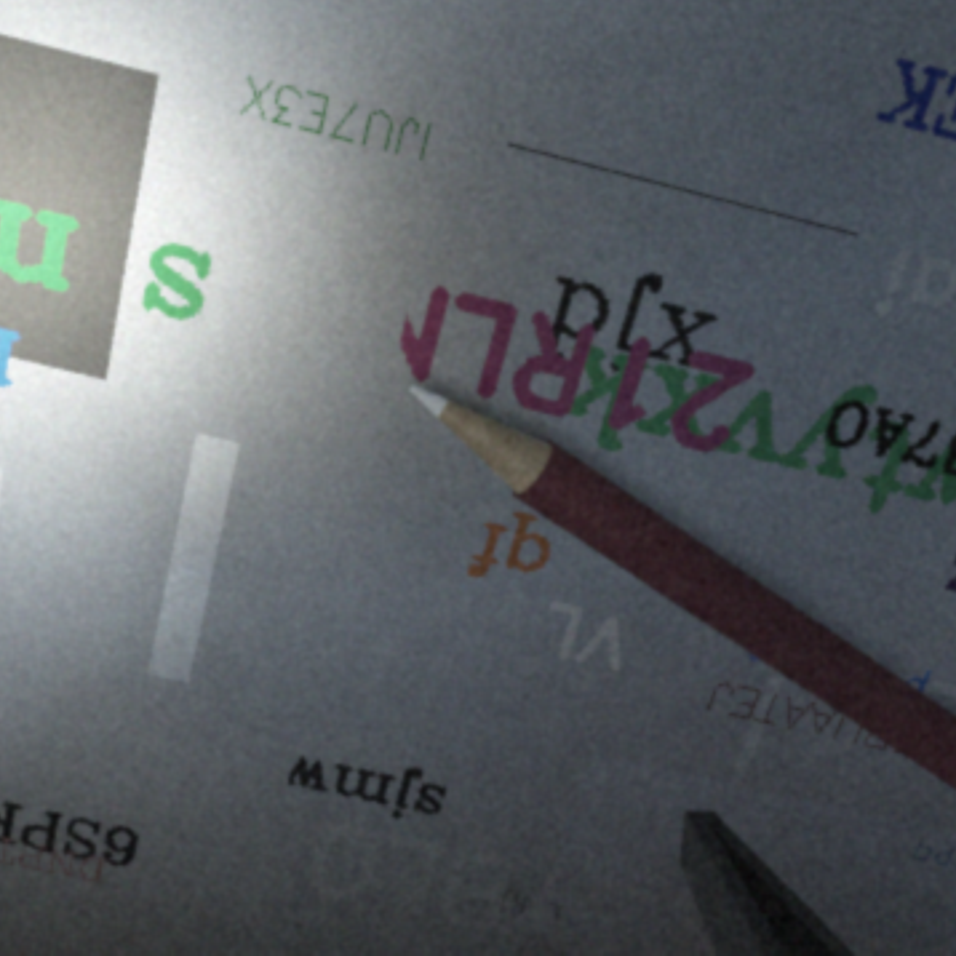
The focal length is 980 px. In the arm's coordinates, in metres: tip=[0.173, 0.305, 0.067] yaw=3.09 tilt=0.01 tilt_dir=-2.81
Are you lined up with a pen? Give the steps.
Pen: pixel (805, 652)
Spot straight below the gripper: (312, 610)
Offset right in the image: about 0.072 m
Offset up in the image: about -0.002 m
Image right, in the arm's axes = (cos(yaw), sin(yaw)) = (cos(3.09), sin(3.09)) = (-0.999, 0.052)
Image up, in the arm's axes = (-sin(yaw), cos(yaw)) = (-0.052, -0.999)
Move = offset right * image right + offset up * image up = 0.072 * (-0.999, 0.052) + (-0.002) * (-0.052, -0.999) = (-0.072, 0.006) m
New position = tip + move = (0.173, 0.305) + (-0.072, 0.006) = (0.101, 0.311) m
Distance to move = sqrt((-0.072)^2 + 0.006^2) = 0.072 m
Lined up (within 0.02 m)? 0.072 >= 0.02, so no
